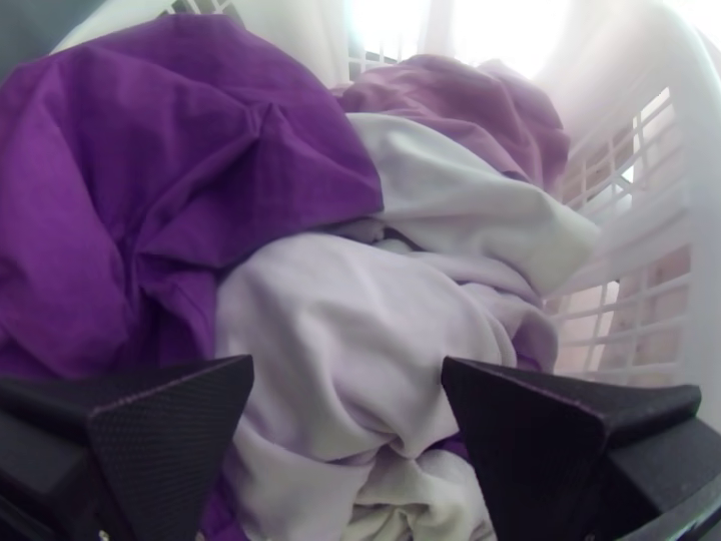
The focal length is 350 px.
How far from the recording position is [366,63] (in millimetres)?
341

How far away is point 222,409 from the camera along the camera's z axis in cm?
8.4

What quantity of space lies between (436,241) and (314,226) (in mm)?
66

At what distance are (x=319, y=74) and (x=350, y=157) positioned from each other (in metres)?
0.22

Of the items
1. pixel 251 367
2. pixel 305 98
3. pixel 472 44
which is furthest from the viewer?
pixel 472 44

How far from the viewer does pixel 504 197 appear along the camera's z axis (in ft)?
0.55

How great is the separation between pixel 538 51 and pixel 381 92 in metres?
0.16

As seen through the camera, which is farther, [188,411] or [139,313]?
[139,313]

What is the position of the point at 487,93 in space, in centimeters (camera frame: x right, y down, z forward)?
(9.9, -13.6, 22.9)

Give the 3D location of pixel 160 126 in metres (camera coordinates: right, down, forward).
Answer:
(-0.099, -0.073, 0.141)

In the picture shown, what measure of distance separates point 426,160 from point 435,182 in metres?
0.02

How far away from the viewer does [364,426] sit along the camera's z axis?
4.36 inches

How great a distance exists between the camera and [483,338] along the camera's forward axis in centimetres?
13.3

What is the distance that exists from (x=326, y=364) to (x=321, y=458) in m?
0.04

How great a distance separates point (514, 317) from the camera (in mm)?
155

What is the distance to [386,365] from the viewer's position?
0.389 ft

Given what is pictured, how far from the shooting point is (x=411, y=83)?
9.80 inches

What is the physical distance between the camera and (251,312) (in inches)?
5.27

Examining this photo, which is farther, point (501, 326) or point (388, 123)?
point (388, 123)

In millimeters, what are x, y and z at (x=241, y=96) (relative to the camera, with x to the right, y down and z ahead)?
(-66, -99, 170)

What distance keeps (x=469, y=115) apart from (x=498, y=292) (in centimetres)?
14.9

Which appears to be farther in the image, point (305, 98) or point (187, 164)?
point (305, 98)

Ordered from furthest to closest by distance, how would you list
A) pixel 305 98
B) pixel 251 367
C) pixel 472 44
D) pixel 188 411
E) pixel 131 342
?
pixel 472 44 > pixel 305 98 > pixel 131 342 > pixel 251 367 > pixel 188 411
